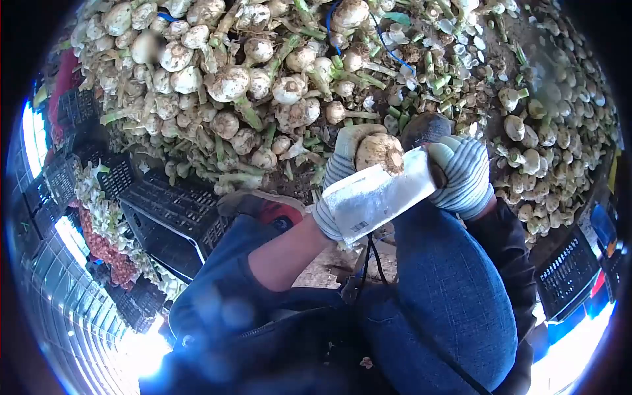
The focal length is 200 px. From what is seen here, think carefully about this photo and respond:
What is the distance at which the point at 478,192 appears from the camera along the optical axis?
0.635ft

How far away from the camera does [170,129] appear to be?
0.343 metres

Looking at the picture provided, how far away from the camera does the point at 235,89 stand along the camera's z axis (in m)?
0.231

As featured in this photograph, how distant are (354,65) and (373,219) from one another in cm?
30.2

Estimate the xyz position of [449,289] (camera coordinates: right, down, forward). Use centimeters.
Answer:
(12.2, 8.3, 15.4)

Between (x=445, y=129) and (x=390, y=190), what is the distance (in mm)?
253

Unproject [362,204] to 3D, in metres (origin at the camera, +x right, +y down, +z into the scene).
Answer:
(0.035, 0.001, 0.172)

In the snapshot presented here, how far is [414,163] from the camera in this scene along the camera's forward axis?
0.194 metres

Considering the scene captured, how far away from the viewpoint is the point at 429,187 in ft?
0.662

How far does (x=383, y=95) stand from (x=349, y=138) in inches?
10.48

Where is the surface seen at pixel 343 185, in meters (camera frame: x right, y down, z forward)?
(0.017, -0.015, 0.167)

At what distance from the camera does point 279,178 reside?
1.883ft

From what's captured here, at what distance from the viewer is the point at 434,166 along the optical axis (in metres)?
0.202

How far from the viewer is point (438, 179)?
20.1 cm

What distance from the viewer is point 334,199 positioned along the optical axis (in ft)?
0.537
